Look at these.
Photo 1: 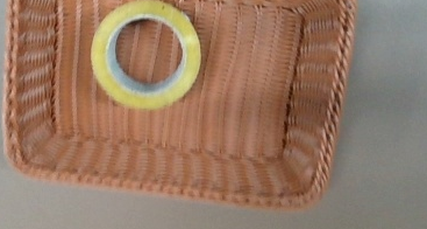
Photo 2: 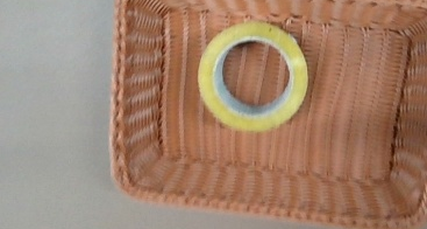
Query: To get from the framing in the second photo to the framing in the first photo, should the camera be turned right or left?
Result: Right.
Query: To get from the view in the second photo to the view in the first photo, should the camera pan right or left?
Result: Right.
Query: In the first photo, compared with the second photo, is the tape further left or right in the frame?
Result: Left.
